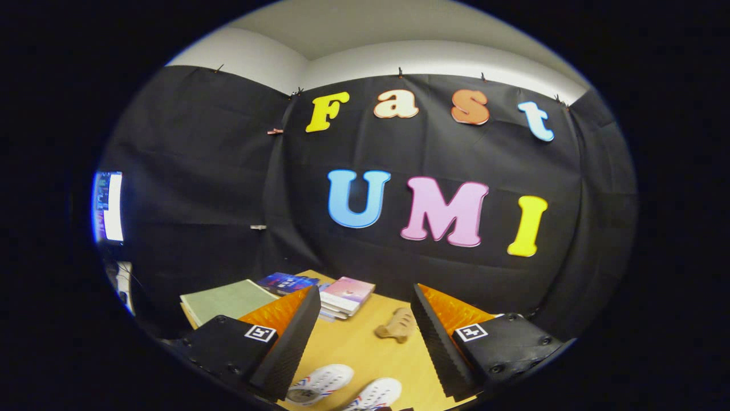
The z-distance from the camera to the small tan toy seen at (395, 325) is 49.1 centimetres.
Relative to the camera, the spot at pixel (386, 309) sits at a depth of 68.2 centimetres.
In the real scene, the spot at pixel (352, 329) and the wooden table seen at (365, 349) are separated by 11.8 centimetres, point to point.
In this image, the depth of the wooden table seen at (365, 349) is roughly 41.9 centimetres.
The camera is separated from the spot at pixel (343, 253) by 95.1 centimetres.
For the spot at pixel (459, 260) versus the spot at pixel (352, 329), the deeper object is the spot at pixel (459, 260).
